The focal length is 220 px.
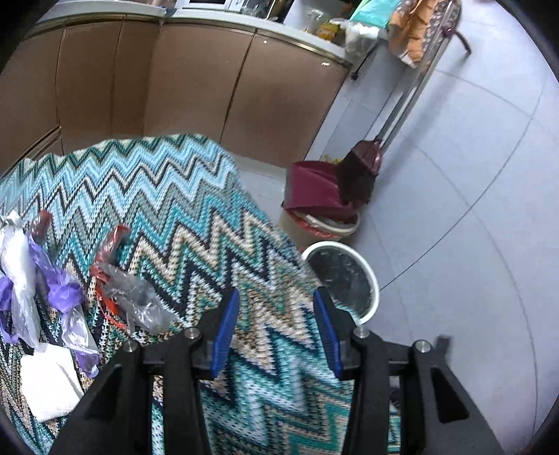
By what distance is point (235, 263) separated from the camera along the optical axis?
209 mm

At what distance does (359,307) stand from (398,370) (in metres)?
0.544

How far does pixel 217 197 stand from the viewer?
0.255m

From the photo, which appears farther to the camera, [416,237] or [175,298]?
[416,237]

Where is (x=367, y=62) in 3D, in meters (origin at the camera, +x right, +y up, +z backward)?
(0.358, 0.684, -0.587)

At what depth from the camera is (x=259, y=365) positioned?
152mm

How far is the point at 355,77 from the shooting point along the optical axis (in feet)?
2.189

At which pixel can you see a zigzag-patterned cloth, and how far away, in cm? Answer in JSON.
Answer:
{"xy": [182, 209], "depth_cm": 22.8}

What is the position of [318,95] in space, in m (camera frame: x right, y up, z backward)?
(0.195, 0.652, -0.836)

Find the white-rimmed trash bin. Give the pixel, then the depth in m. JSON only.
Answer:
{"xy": [363, 276], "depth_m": 0.587}

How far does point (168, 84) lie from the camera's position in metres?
0.737

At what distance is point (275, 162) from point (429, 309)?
3.285 ft

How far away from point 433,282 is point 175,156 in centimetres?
60.6

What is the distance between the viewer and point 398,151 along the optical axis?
61.0cm

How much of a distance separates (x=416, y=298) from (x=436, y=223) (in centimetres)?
19.9

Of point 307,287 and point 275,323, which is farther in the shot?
point 307,287

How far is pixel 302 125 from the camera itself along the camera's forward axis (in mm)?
963

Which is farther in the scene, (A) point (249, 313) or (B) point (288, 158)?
(B) point (288, 158)

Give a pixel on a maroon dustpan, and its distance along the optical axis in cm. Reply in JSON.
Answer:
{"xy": [318, 189], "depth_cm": 71.0}

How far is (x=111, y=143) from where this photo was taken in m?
0.247

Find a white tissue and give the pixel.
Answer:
(48, 381)
